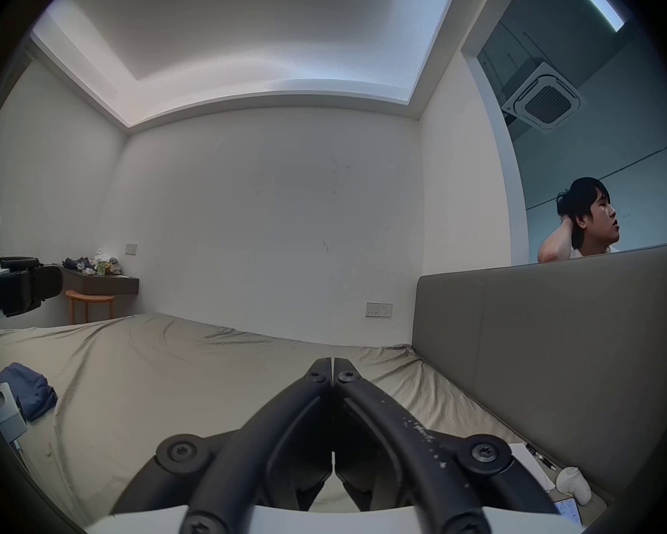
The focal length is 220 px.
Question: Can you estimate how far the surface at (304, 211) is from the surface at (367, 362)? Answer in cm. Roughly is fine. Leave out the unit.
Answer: 104

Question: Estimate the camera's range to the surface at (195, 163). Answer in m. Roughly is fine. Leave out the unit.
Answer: 1.50

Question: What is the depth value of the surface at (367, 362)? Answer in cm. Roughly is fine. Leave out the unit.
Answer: 109

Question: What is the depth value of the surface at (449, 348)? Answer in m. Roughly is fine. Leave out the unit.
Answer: 0.86

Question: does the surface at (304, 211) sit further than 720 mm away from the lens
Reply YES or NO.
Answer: YES

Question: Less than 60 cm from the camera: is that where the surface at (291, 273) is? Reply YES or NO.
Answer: NO

